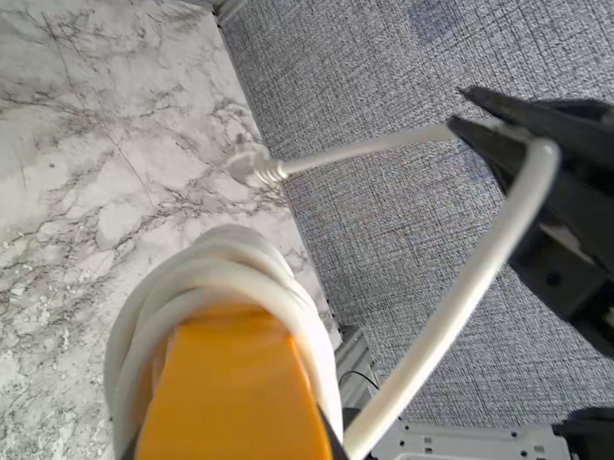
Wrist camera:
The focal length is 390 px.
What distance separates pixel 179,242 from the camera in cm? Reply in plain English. From the viewpoint of this photo, pixel 179,242 is 53.6 centimeters away.
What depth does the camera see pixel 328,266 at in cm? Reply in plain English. Measured from the camera, pixel 328,266 is 88.1 centimeters away.
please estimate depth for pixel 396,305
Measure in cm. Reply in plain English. The estimated depth of pixel 396,305 from the camera is 83.4 centimeters.
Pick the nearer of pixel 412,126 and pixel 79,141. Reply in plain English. Between pixel 412,126 and pixel 79,141, the one more in the foreground is pixel 79,141.
